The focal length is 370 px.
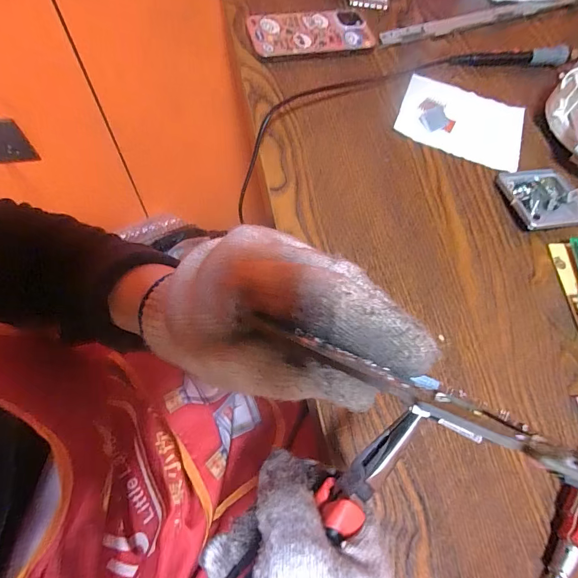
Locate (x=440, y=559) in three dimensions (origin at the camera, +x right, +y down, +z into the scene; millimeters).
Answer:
(96, 173, 228)

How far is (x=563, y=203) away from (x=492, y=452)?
0.24 meters

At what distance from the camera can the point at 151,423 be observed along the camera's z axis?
0.36 m

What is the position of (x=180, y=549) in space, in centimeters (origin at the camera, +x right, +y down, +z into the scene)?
(-9.7, 23.2, 32.4)

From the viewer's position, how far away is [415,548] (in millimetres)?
230

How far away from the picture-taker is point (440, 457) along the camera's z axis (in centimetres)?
25.3

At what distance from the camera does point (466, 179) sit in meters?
0.36

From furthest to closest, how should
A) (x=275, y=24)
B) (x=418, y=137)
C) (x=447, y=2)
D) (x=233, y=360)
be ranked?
(x=447, y=2) → (x=275, y=24) → (x=418, y=137) → (x=233, y=360)

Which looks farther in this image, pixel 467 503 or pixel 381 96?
pixel 381 96

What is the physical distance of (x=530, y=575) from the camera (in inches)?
8.96

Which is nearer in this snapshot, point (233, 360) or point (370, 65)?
point (233, 360)

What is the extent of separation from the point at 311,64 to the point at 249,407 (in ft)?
1.30

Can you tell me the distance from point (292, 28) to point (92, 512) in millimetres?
486

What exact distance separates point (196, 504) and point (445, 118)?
456 millimetres

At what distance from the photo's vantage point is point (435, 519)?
23.8 centimetres

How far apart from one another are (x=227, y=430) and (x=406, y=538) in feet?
0.69

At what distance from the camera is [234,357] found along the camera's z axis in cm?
13.9

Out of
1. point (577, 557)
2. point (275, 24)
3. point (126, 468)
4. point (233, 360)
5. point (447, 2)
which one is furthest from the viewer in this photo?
point (447, 2)

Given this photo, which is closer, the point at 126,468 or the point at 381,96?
the point at 126,468

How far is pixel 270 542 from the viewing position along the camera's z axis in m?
0.14

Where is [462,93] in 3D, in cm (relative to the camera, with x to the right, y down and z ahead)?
(18.8, -21.1, 39.7)

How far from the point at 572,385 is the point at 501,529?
12.3 centimetres

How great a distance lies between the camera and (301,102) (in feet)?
1.28
